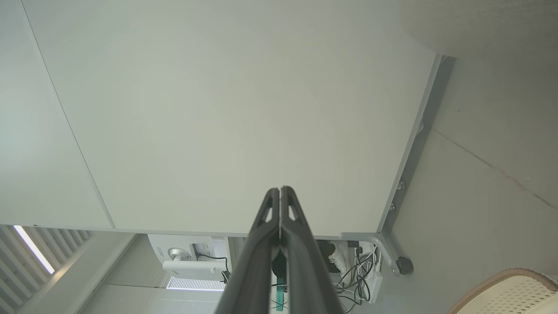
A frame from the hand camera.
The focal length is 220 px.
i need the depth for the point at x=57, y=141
That's 27.6 inches.
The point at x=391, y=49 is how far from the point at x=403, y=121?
Close to 8.6 inches.
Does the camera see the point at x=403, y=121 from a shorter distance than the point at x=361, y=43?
No
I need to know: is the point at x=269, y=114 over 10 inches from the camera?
Yes
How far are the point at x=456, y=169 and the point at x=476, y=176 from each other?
Around 2.6 inches.
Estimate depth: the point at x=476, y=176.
19.7 inches.
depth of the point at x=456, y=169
The camera is 22.2 inches from the point at x=456, y=169.
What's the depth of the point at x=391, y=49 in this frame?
22.5 inches, roughly.
